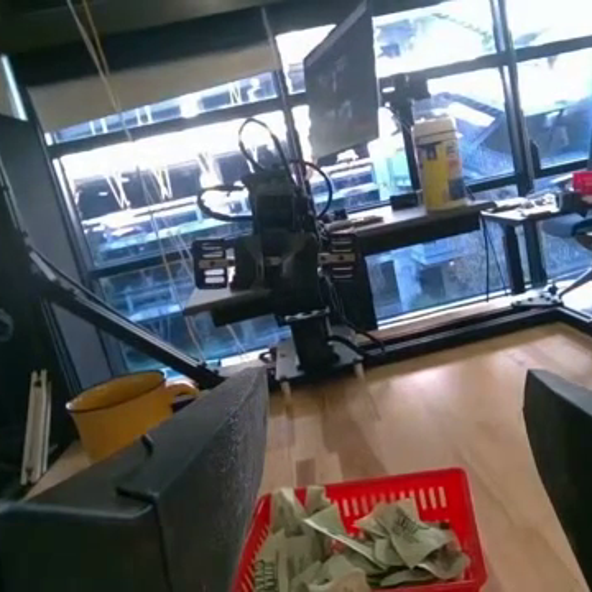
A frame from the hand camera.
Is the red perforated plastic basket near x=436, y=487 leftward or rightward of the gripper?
Right

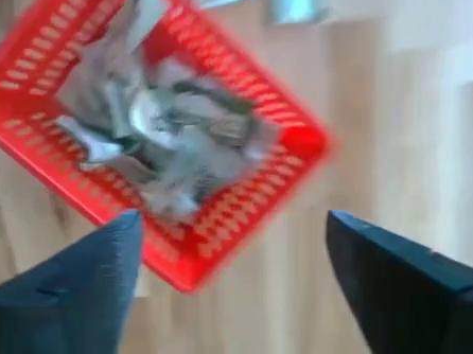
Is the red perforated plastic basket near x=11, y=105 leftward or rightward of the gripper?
Left

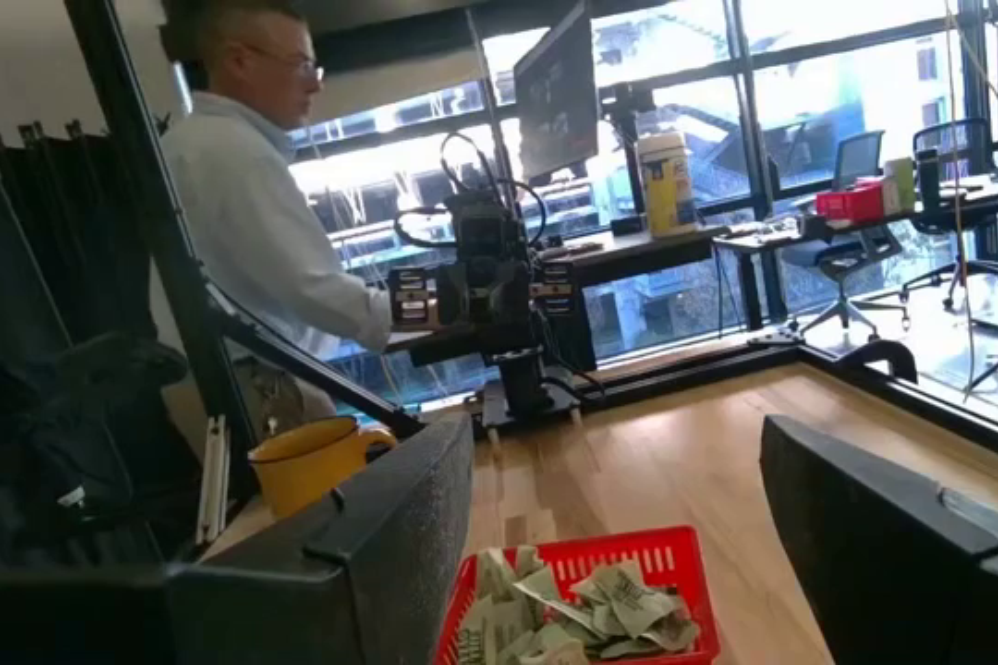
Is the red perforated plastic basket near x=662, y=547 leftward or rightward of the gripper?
Right

